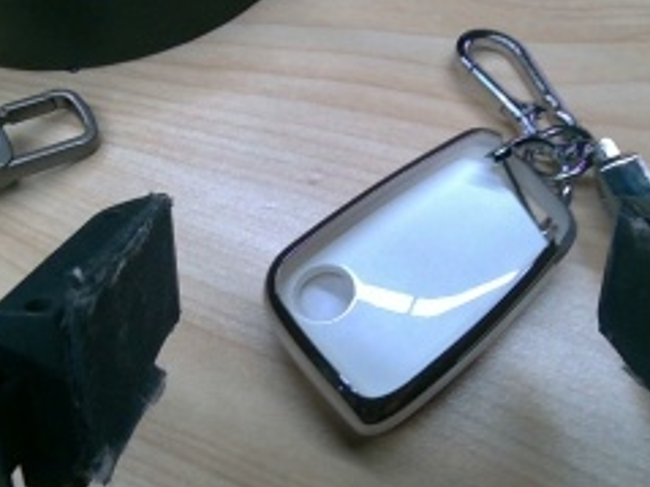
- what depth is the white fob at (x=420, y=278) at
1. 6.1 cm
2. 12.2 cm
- 2. 12.2 cm
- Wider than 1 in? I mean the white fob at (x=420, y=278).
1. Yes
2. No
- 1. Yes
